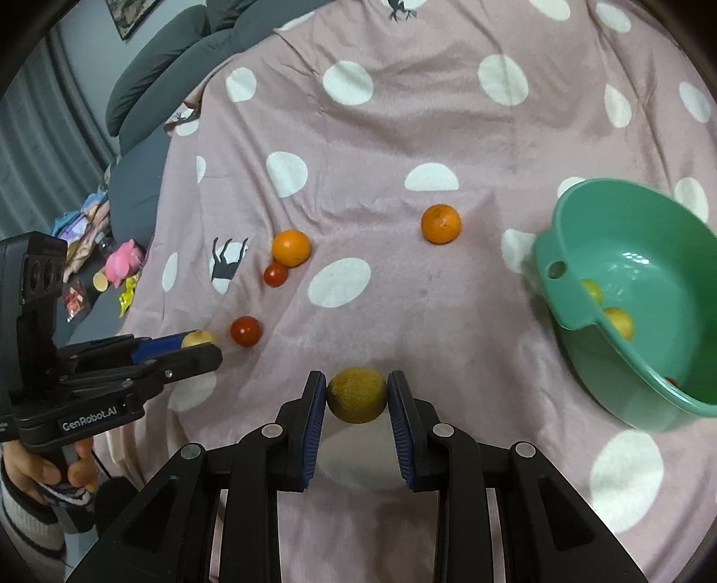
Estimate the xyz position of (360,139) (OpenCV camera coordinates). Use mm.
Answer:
(4, -223, 318)

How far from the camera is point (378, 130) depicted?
0.985 ft

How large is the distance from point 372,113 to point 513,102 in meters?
0.182

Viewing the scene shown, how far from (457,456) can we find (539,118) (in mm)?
383

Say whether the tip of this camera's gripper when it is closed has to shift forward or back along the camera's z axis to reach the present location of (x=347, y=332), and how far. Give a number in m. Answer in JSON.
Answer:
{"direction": "forward", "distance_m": 0.102}

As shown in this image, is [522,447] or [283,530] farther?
[283,530]

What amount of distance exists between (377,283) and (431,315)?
0.068 meters

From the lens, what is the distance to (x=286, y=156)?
0.327 m

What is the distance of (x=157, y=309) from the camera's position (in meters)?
0.379

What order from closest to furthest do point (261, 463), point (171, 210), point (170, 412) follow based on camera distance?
1. point (261, 463)
2. point (170, 412)
3. point (171, 210)

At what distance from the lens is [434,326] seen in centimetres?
20.4

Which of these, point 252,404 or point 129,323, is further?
point 129,323

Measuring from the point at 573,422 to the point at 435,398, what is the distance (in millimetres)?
95

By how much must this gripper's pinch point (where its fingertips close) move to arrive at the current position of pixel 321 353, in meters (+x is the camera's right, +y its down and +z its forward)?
(-0.030, 0.001, 0.096)

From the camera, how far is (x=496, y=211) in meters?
0.224

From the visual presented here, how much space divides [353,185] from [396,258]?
0.397ft

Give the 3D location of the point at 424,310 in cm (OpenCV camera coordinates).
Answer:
(5.4, 0.2, 21.8)

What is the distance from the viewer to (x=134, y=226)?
537 millimetres

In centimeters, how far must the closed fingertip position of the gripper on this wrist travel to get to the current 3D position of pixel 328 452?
4.9

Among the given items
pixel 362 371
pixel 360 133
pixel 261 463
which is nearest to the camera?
pixel 261 463

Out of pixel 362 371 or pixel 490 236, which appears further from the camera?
pixel 490 236

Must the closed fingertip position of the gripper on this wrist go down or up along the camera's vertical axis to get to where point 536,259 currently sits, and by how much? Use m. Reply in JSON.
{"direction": "up", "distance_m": 0.063}

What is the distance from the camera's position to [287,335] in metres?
0.250

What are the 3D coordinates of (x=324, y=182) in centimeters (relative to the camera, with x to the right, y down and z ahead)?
(-4.2, -16.0, 32.8)

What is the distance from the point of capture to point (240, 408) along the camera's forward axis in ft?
0.631

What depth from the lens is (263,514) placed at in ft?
0.151

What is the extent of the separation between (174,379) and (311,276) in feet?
0.641
